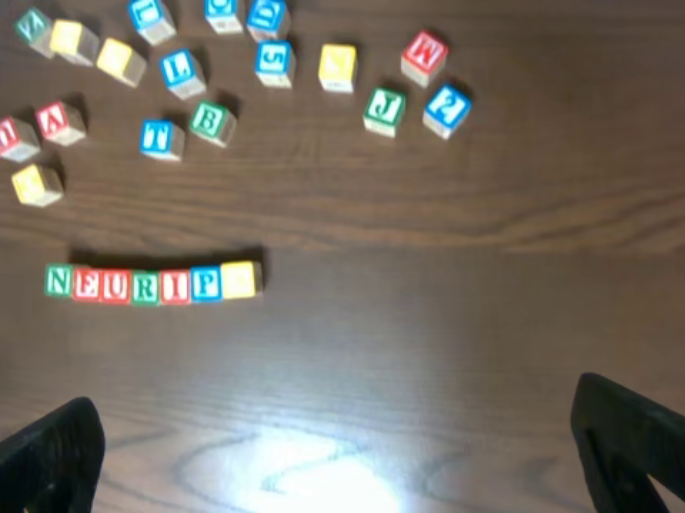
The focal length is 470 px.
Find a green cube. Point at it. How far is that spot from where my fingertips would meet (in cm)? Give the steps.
Where the fingertips would meet: at (321, 424), depth ~ 9.5 cm
Green cube: at (386, 107), depth ~ 40.7 cm
Ahead = object depth - fingertip depth = 40.7 - 9.5 = 31.2 cm
Right of the fingertips ~ 5.6 cm
Down from the fingertips ~ -16.4 cm
Total distance = sqrt(ahead**2 + right**2 + down**2) = sqrt(31.2**2 + 5.6**2 + (-16.4)**2) = 35.7 cm
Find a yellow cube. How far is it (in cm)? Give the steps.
Location: (243, 280)
Opposite edges: (221, 280), (260, 280)
Size in the image = 260 - 221 = 39 px
Actual size ~ 3.5 cm
Depth = focal length * actual size / size in the image = 470 * 3.5 / 39 = 42.2 cm
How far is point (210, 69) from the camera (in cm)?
46.5
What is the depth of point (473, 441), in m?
0.41
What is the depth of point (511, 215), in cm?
41.6
